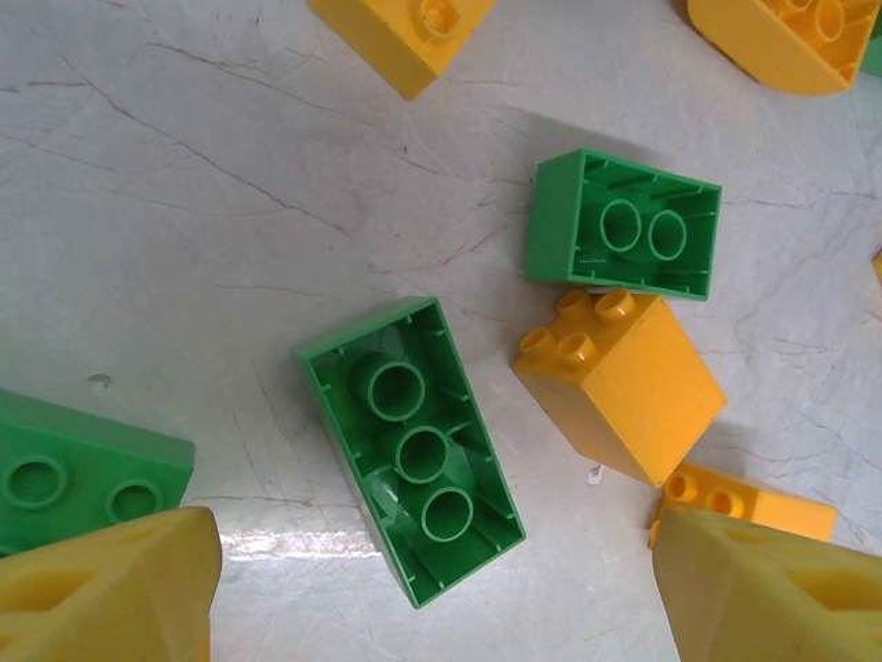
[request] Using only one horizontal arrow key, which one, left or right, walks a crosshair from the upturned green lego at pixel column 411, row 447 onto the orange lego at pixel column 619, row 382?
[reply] Right
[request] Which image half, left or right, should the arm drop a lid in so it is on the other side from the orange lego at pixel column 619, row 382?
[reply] Left
